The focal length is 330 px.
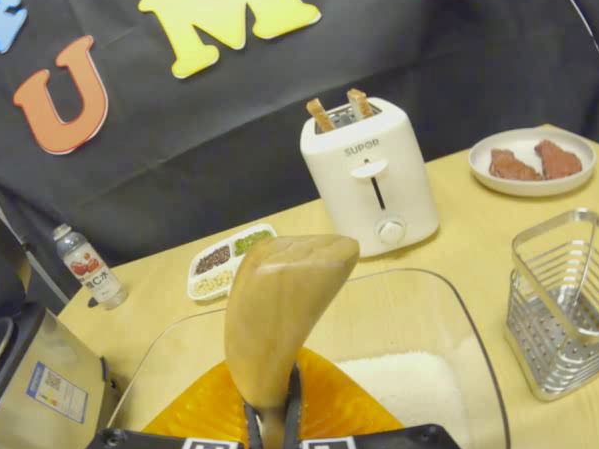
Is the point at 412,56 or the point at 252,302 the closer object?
the point at 252,302

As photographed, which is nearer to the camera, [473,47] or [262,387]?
[262,387]

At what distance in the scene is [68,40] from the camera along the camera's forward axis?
0.522m

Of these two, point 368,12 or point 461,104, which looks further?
point 461,104

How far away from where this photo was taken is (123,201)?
0.712 meters

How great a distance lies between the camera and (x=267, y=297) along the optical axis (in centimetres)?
8.7

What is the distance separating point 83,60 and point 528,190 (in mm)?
931

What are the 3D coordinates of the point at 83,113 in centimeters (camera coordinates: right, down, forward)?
(-51.8, -31.3, 61.1)

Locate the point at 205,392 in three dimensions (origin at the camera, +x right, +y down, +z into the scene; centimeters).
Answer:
(-3.2, 6.9, 9.8)

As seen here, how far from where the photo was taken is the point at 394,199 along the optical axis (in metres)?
0.337

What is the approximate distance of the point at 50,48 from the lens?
1.712 feet

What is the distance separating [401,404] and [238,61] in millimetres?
703

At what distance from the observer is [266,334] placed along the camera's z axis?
0.089 metres

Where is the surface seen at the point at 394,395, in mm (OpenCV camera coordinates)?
(80, 154, 216)

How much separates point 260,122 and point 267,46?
7.58 inches

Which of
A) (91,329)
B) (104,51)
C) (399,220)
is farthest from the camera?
(104,51)

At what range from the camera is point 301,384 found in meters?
0.104

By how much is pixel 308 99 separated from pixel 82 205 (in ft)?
2.115

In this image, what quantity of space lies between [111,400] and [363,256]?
0.345 m

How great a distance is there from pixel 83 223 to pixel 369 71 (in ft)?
2.724

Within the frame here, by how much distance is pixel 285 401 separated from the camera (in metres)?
0.098

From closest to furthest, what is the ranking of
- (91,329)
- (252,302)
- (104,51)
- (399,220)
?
(252,302)
(399,220)
(91,329)
(104,51)

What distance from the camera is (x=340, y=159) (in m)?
0.321
